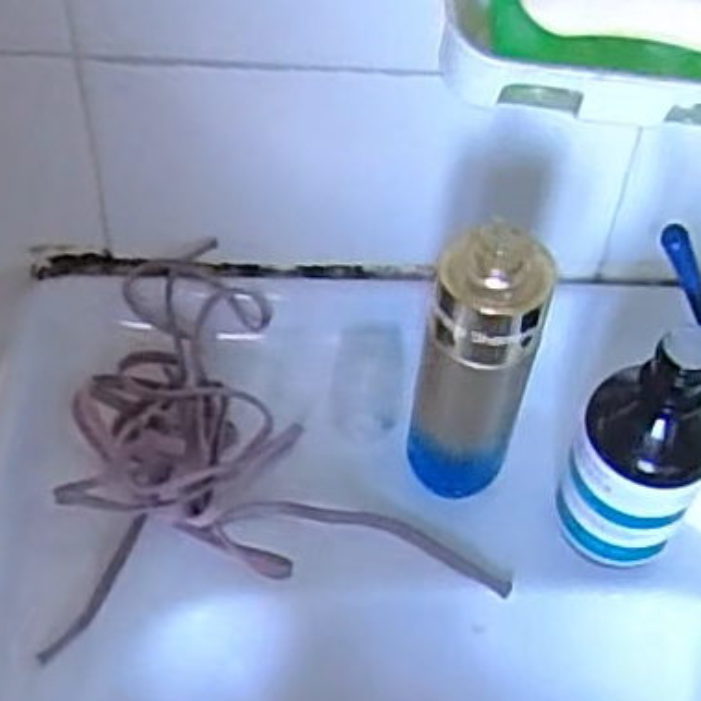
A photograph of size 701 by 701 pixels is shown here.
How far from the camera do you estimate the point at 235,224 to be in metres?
0.554

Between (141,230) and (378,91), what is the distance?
0.144 m

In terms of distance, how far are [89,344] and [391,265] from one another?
0.153 m

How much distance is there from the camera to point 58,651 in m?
0.487

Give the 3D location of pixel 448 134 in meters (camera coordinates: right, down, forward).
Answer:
(0.044, -0.098, 0.504)

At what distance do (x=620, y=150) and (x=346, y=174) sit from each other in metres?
0.128

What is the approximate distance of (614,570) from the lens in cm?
52.1

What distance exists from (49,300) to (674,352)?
306 mm

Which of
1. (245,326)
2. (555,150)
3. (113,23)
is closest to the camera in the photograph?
(113,23)

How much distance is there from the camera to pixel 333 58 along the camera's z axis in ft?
1.557

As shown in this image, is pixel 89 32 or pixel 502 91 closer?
pixel 502 91

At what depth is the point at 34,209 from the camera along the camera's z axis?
0.547m

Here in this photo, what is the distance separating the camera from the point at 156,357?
56.7 centimetres

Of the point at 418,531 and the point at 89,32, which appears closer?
the point at 89,32

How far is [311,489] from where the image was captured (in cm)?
53.7

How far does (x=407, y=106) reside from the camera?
0.493 meters

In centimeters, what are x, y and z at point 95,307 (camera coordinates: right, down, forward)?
(-12.5, -2.1, 56.4)

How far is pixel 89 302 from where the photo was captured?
1.852 feet

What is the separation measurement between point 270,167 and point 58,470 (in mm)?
171

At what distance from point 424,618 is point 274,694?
0.074 metres

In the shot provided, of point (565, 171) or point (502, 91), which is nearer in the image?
point (502, 91)

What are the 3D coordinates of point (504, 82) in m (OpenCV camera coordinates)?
(0.050, -0.088, 0.364)

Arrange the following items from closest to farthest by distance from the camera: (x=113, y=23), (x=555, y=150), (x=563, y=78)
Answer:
1. (x=563, y=78)
2. (x=113, y=23)
3. (x=555, y=150)
